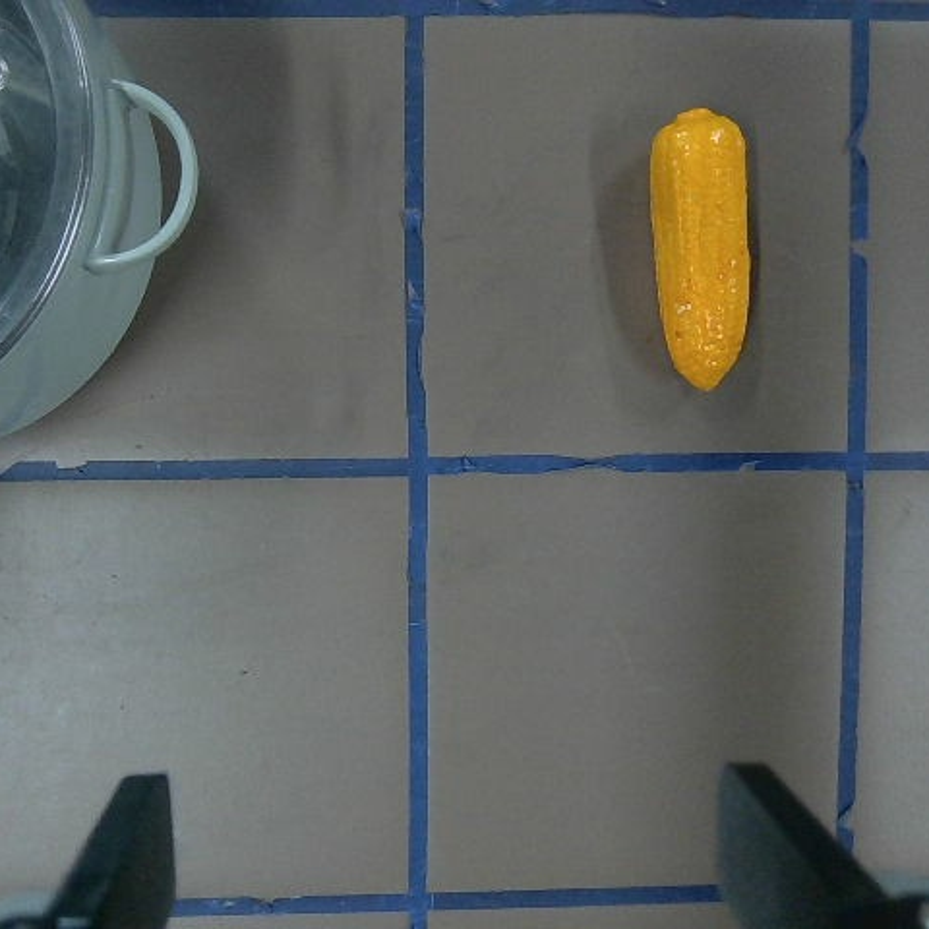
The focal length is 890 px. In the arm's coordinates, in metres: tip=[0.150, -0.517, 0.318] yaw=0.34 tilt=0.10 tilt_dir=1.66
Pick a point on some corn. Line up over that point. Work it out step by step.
Corn: at (701, 146)
Going straight down, the gripper lands at: (383, 576)
Gap right in the image ≈ 0.156 m
Gap up in the image ≈ 0.210 m
Image right, in the arm's axes = (cos(yaw), sin(yaw)) = (cos(0.34), sin(0.34)) = (0.943, 0.333)
Image up, in the arm's axes = (-sin(yaw), cos(yaw)) = (-0.333, 0.943)
Move = gap right * image right + gap up * image up = 0.156 * (0.943, 0.333) + 0.210 * (-0.333, 0.943) = (0.077, 0.250) m
Target = tip + move = (0.150, -0.517) + (0.077, 0.250) = (0.227, -0.267) m
Length of the move = sqrt(0.077^2 + 0.250^2) = 0.262 m
Lined up already (within 0.02 m)? 0.262 >= 0.02, so no
